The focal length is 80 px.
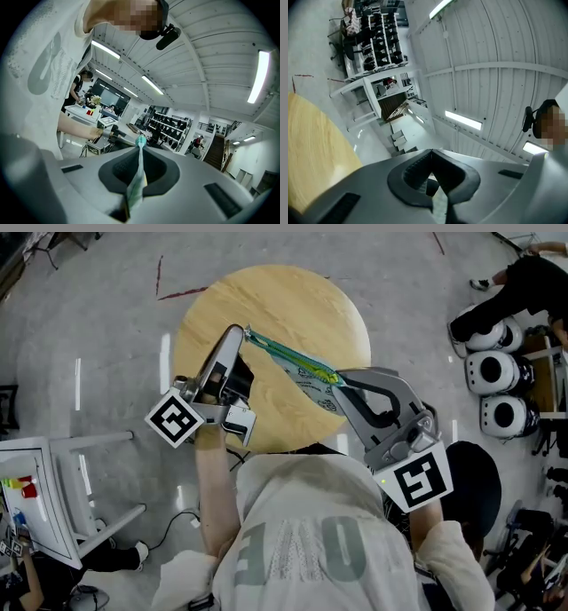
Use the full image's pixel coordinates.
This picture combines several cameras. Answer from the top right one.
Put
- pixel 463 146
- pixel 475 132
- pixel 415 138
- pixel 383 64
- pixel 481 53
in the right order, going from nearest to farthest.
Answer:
pixel 481 53, pixel 383 64, pixel 475 132, pixel 463 146, pixel 415 138

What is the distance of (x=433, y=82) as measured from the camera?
117.76 inches

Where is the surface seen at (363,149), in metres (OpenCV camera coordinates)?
(-1.564, 0.896, 1.410)

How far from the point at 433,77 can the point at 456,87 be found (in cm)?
115.8

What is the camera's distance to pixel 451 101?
259.5 cm

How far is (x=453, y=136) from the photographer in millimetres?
3296

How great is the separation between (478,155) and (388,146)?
12.791ft

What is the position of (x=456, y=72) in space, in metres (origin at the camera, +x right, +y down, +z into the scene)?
(0.815, -1.130, 1.941)

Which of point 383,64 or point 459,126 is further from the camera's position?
point 459,126

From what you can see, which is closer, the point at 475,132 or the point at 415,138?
the point at 475,132

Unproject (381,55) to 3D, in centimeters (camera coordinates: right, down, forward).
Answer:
(-138.8, -167.6, 175.8)

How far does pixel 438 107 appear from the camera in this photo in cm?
345.8

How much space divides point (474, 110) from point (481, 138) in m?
0.99

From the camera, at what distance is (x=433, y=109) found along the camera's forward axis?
377.9 cm

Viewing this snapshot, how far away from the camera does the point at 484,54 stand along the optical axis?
113.8 cm

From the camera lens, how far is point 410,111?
19.772ft

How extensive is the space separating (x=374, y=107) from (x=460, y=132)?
265.7 centimetres

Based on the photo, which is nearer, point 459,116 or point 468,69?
point 468,69

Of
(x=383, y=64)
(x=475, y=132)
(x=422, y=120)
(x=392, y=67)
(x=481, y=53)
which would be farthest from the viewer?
(x=422, y=120)

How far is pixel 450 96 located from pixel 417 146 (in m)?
3.03

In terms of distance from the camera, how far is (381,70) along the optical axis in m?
2.28

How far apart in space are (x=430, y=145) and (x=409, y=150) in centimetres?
114.0

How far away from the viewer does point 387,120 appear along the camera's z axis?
4693mm
